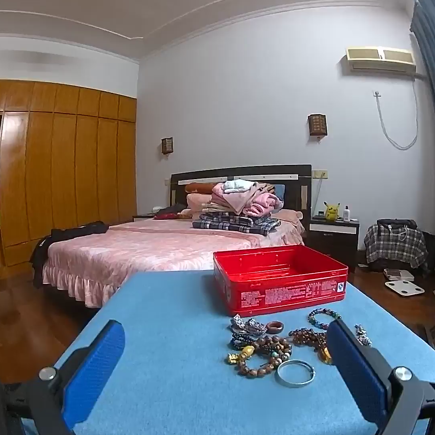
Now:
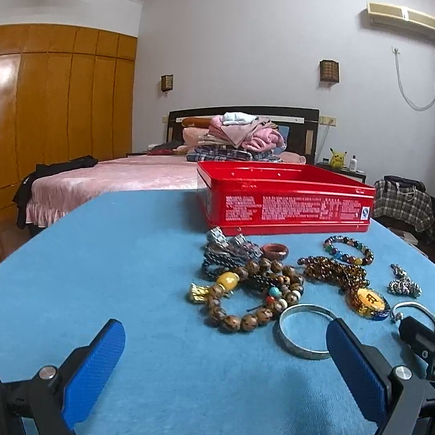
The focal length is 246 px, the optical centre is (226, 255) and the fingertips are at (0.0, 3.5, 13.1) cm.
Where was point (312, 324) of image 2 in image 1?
[296, 370]
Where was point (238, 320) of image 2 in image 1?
[255, 371]
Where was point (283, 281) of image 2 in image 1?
[279, 348]
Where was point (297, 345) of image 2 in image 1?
[288, 382]
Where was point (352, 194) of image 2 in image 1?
[329, 276]
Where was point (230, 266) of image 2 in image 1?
[248, 341]
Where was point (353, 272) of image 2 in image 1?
[323, 337]
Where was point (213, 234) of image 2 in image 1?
[235, 319]
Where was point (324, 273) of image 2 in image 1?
[304, 340]
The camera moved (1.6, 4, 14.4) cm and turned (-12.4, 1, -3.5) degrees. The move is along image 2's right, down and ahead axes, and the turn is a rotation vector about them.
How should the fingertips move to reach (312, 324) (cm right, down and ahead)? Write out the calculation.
Match in image 1: (296, 370)
Lens distortion: too large to triangulate
Estimated depth ≈ 15.7 cm
Right of the camera ≈ 5.9 cm
Down from the camera ≈ 4.7 cm
Offset = (right, down, depth) − fingertips = (5.9, 4.7, 15.7) − (0.0, 3.5, 13.1) = (5.9, 1.2, 2.6) cm
Is that point where the fingertips would close? no
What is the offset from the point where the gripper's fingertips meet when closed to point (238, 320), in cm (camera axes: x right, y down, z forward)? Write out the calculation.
Match in image 1: (255, 371)
Lens distortion: too large to triangulate
Estimated depth ≈ 15.1 cm
Right of the camera = (x − centre x) × depth ÷ focal length = (238 − 226) × 15.1 ÷ 246 = 0.7 cm
Down from the camera = (y − centre y) × depth ÷ focal length = (320 − 255) × 15.1 ÷ 246 = 4.0 cm
Offset = (right, down, depth) − fingertips = (0.7, 4.0, 15.1) − (0.0, 3.5, 13.1) = (0.7, 0.5, 2.0) cm
Is that point where the fingertips would close? no
